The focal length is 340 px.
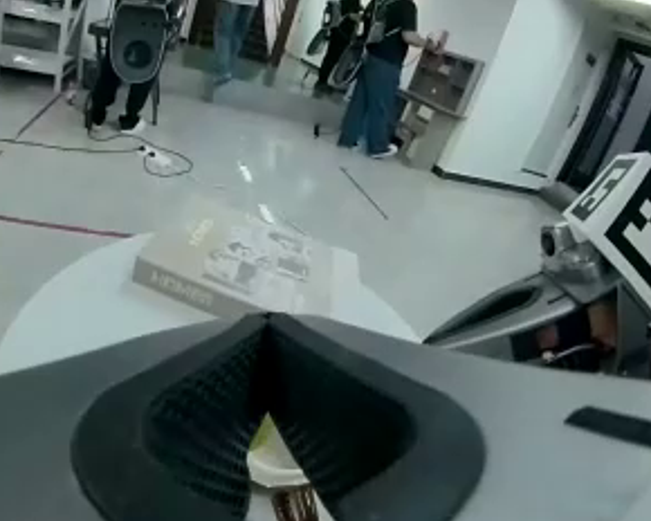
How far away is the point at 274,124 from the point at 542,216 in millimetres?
3523

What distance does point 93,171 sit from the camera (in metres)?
1.469

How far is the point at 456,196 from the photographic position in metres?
3.450

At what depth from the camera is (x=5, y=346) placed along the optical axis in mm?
238

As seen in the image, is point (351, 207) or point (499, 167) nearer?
point (351, 207)

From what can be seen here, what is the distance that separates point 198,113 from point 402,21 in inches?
84.75

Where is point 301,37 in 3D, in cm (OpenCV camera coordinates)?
(-29.2, -373.5, 487.0)

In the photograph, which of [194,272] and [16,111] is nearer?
[194,272]

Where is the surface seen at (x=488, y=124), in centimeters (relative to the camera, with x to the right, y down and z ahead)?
(189.5, -142.0, 352.9)

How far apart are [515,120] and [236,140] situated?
3296 mm

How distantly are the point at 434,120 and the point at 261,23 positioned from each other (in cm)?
321.6

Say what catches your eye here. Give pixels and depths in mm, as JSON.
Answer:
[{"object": "cup", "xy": [272, 468], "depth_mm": 252}]

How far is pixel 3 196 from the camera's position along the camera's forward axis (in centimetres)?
107.0

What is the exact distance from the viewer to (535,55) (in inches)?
123.73

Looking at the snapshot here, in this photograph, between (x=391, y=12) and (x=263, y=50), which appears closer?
(x=391, y=12)

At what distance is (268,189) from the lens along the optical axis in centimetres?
208.4

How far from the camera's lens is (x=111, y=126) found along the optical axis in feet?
6.117

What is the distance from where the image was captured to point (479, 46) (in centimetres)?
305.6
